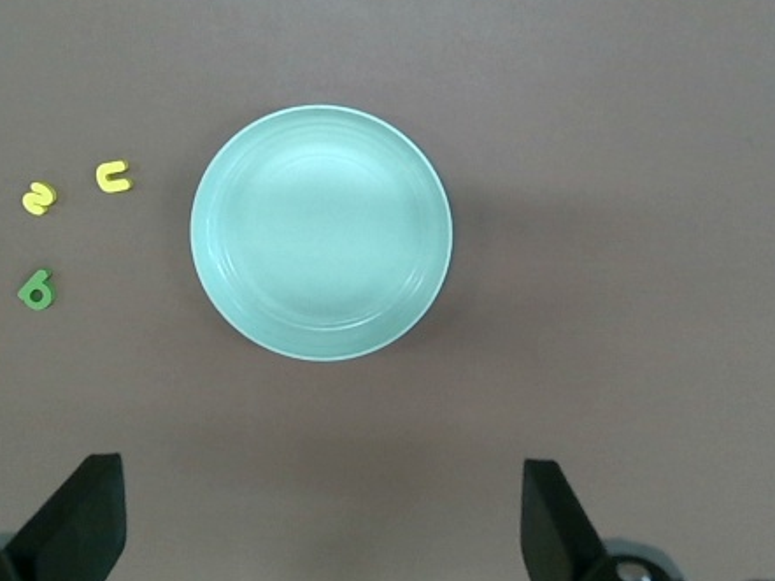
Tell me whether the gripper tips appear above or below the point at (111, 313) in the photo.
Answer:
below
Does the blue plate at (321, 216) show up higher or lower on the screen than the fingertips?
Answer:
higher
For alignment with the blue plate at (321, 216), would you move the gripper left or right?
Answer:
left
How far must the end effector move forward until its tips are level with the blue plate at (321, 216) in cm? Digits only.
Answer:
37.3
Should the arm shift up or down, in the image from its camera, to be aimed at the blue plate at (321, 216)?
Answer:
up
